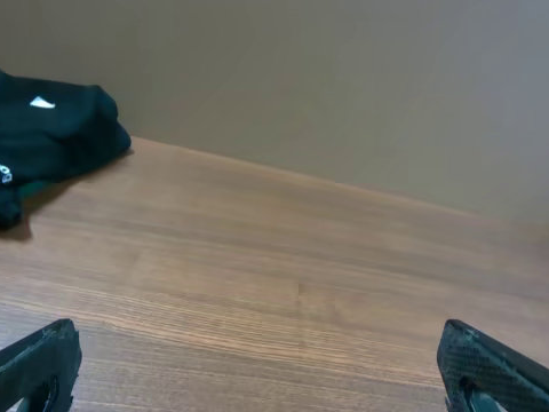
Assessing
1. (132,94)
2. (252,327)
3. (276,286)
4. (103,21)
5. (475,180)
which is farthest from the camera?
(475,180)

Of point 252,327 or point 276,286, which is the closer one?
point 252,327

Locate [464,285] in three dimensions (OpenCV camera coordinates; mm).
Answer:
(236, 99, 465)

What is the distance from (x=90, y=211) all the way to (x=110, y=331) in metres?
0.171

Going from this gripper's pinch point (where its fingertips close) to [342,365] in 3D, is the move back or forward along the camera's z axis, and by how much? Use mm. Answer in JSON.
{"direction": "forward", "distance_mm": 216}

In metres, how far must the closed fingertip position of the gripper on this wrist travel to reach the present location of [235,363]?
0.212

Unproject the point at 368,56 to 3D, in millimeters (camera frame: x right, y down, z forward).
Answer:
(136, -215, 538)

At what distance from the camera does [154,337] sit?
0.288 metres

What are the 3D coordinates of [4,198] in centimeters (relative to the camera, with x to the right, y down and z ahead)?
(-24.8, -0.7, 32.9)

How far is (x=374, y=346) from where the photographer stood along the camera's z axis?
0.340 metres

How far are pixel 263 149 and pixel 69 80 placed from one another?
0.317 m

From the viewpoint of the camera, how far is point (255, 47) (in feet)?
1.742

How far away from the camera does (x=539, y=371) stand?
6.8 cm

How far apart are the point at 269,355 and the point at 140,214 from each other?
0.223 m

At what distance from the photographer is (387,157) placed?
0.622 metres

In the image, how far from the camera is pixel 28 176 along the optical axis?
0.378 meters

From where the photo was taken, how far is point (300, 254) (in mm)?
435

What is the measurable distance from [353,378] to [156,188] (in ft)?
1.071

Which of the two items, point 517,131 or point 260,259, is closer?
point 260,259

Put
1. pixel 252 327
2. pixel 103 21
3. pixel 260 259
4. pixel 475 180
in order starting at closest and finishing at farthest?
pixel 252 327 → pixel 260 259 → pixel 103 21 → pixel 475 180

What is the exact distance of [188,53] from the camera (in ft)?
1.753

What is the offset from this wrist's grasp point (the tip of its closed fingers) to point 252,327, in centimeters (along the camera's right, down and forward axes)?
(-1.6, 7.2, 22.6)

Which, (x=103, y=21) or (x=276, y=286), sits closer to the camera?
(x=276, y=286)

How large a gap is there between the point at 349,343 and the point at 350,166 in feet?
1.176

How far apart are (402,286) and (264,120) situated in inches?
12.65

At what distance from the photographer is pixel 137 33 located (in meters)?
0.520

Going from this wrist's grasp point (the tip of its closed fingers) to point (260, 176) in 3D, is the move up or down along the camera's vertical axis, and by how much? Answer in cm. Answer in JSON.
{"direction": "up", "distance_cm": 8.0}
